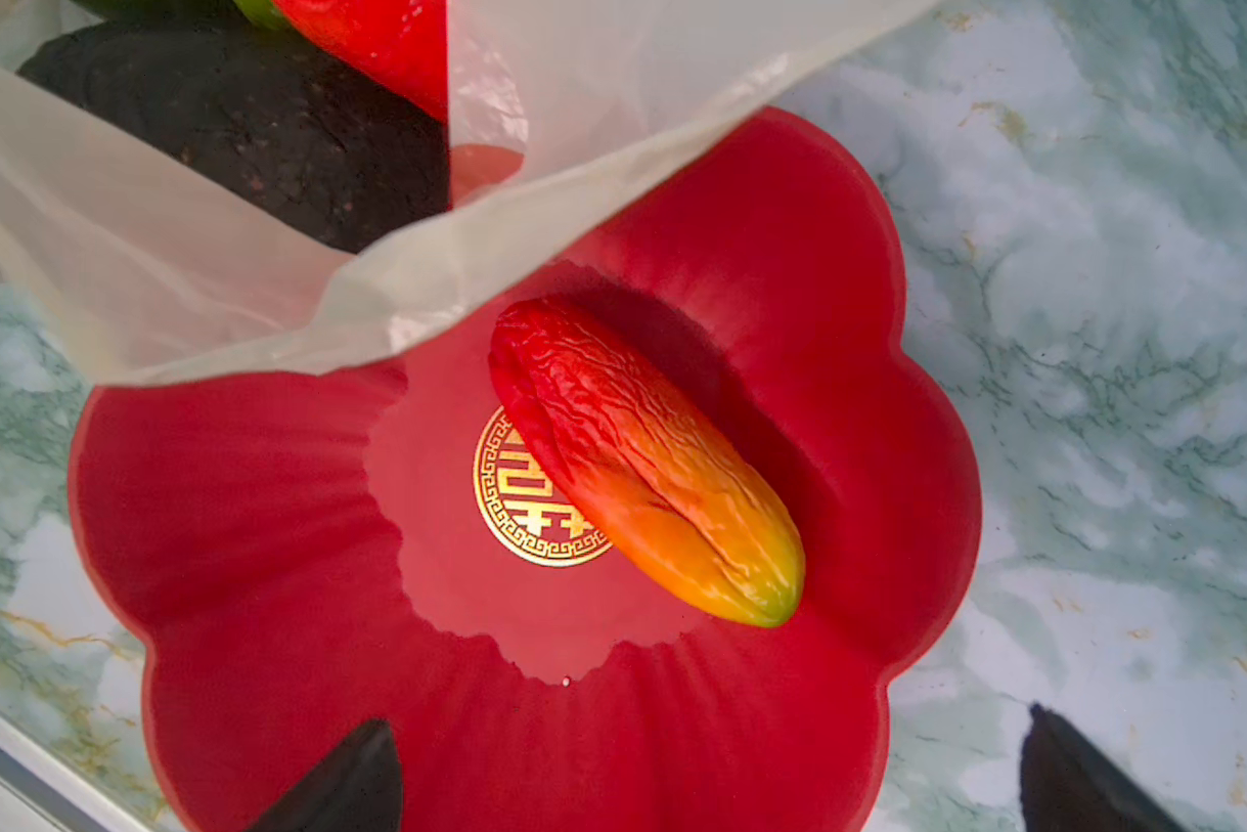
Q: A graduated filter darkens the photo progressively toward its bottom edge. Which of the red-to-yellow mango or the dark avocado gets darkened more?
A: the red-to-yellow mango
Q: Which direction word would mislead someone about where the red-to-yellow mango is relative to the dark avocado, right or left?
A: left
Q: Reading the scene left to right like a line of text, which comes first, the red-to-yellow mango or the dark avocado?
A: the dark avocado
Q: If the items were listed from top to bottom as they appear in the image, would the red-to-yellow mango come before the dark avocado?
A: no
